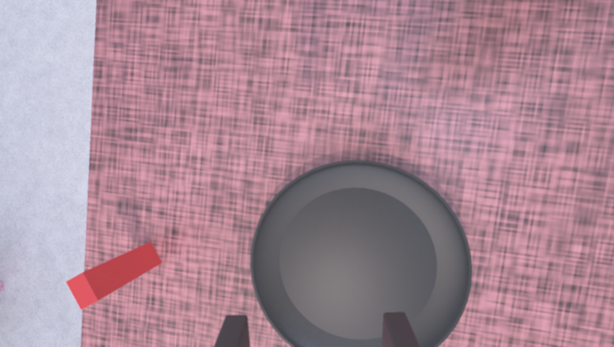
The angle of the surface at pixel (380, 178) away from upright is 68°.
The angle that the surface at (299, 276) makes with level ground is 0°.
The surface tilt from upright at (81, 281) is 89°.
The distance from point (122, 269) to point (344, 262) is 25.8 cm.
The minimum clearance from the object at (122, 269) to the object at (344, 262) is 12.9 cm.
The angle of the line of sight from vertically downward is 9°.
